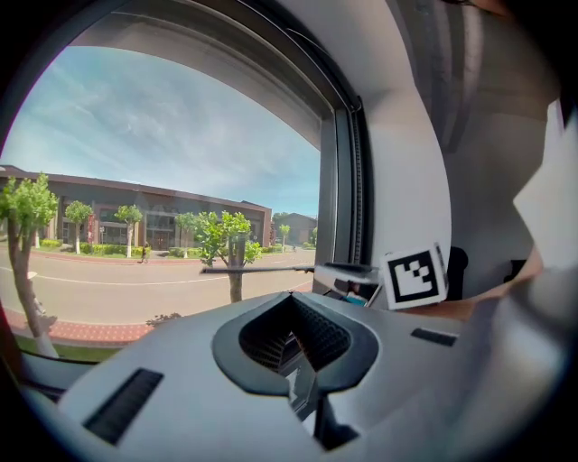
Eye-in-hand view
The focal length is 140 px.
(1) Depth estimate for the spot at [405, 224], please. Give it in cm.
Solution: Approximately 34.3 cm.
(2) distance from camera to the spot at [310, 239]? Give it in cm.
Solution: Somewhere near 53.1 cm.
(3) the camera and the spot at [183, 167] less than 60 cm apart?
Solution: yes
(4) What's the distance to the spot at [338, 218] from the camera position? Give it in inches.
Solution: It's roughly 18.0 in from the lens.
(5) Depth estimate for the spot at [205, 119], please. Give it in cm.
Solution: 27.0 cm or so.
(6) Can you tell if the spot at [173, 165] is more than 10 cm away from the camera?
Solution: yes
